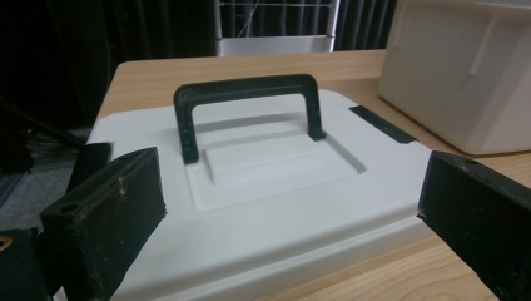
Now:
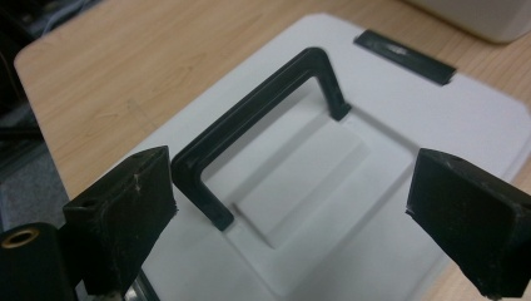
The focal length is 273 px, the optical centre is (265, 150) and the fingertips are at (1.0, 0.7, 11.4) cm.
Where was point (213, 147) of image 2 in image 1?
[211, 92]
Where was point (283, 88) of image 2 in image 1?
[274, 85]
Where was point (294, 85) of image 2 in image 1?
[284, 90]
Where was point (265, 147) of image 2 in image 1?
[247, 132]
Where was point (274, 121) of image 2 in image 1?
[264, 123]
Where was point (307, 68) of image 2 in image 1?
[298, 83]
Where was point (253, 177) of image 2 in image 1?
[228, 142]
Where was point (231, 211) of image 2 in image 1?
[199, 153]
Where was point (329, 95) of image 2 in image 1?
[310, 116]
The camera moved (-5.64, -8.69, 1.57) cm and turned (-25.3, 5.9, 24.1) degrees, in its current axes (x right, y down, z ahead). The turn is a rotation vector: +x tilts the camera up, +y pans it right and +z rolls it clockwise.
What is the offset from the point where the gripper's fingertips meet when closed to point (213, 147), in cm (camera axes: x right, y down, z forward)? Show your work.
Same point in image 1: (211, 92)
Lens distortion: small
Corrected for the turn = (211, 92) rotated by (25.3, -5.9, -24.1) degrees = (114, -14)
Disparity in y = -14 − 147 = -161 px
Pixels from centre = -14 − 150 = -164 px
Depth = (focal length × move down − pixels from centre × move ahead) / disparity = (273 × (-8.69) − (-164) × 1.57) / (-161) = (-2372.37 − (-257.48)) / (-161) = -2114.89 / (-161) = 13.1 cm
Right of the camera = (x − centre x) × depth / focal length = (213 − 265) × 13.1 / 273 = -2.5 cm
Down from the camera = (y − centre y) × depth / focal length = (147 − 150) × 13.1 / 273 = -0.1 cm
From the fingertips = (right, down, depth) − fingertips = (-2.5, -0.1, 13.1) − (1.0, 0.7, 11.4) = (-3.5, -0.8, 1.7) cm
Is that point where the fingertips would close? no
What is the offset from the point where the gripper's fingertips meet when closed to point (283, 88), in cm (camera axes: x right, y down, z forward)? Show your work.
Same point in image 1: (274, 85)
Lens distortion: small
Corrected for the turn = (274, 85) rotated by (25.3, -5.9, -24.1) degrees = (181, -56)
Disparity in y = -56 − 88 = -144 px
Pixels from centre = -56 − 150 = -206 px
Depth = (focal length × move down − pixels from centre × move ahead) / disparity = (273 × (-8.69) − (-206) × 1.57) / (-144) = (-2372.37 − (-323.42)) / (-144) = -2048.95 / (-144) = 14.2 cm
Right of the camera = (x − centre x) × depth / focal length = (283 − 265) × 14.2 / 273 = 0.9 cm
Down from the camera = (y − centre y) × depth / focal length = (88 − 150) × 14.2 / 273 = -3.2 cm
From the fingertips = (right, down, depth) − fingertips = (0.9, -3.2, 14.2) − (1.0, 0.7, 11.4) = (-0.1, -3.9, 2.8) cm
Is that point where the fingertips would close? no
